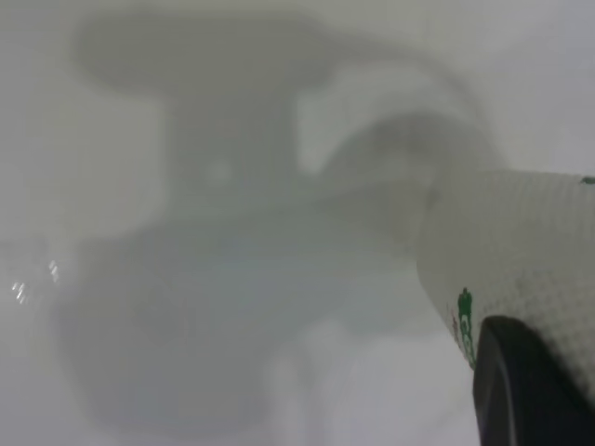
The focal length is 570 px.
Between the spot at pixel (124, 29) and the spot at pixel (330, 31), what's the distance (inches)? My estimate is 3in.
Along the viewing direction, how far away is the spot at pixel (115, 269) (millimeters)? Maybe 240mm.
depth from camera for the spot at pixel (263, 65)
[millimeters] Estimated at 233mm.
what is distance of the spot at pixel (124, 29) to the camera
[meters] Roughly 0.22m from the viewpoint.
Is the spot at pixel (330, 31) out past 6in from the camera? yep
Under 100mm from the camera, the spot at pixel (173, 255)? nope
